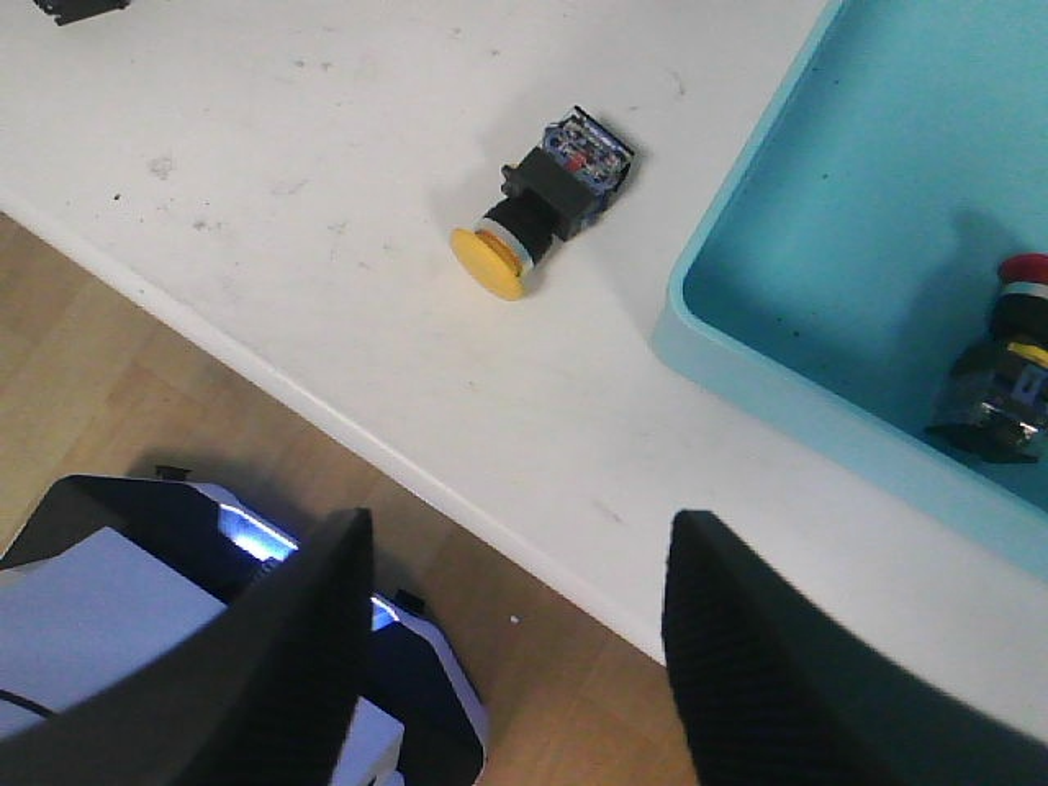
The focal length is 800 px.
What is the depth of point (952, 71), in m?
0.352
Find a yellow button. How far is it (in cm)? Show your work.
Pixel: (488, 261)
Edges: (458, 229), (523, 294)
Span in pixels = sqrt((523 - 458)^2 + (294 - 229)^2) = 92 px
True span: about 3.5 cm
Depth = focal length * true span / span in pixels = 800 * 3.5 / 92 = 30.4 cm
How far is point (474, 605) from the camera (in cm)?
108.3
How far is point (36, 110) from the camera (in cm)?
34.9
